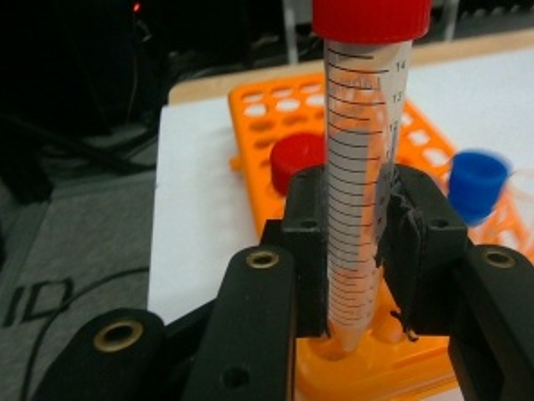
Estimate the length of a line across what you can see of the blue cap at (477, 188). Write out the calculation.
Actual size ≈ 1.4 cm
Endpoints: (448, 182), (499, 193)
Apparent size = √((499 − 448)² + (193 − 182)²) = 52 px
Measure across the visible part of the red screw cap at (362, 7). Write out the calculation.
Actual size ≈ 2.0 cm
Endpoints: (313, 7), (430, 7)
Apparent size = 430 − 313 = 117 px
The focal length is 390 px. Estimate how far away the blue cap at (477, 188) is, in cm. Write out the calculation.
Depth = focal length × actual size / apparent size = 390 × 1.4 / 52 = 10.5 cm
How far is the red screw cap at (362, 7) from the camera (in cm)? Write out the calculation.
Depth = focal length × actual size / apparent size = 390 × 2.0 / 117 = 6.7 cm
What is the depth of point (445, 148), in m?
0.236
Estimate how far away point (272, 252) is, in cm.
7.3
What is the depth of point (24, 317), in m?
0.935
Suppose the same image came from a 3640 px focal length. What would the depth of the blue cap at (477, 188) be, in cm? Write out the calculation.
Depth = focal length × actual size / apparent size = 3640 × 1.4 / 52 = 98.0 cm
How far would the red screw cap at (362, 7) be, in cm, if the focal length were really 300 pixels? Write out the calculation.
Depth = focal length × actual size / apparent size = 300 × 2.0 / 117 = 5.1 cm
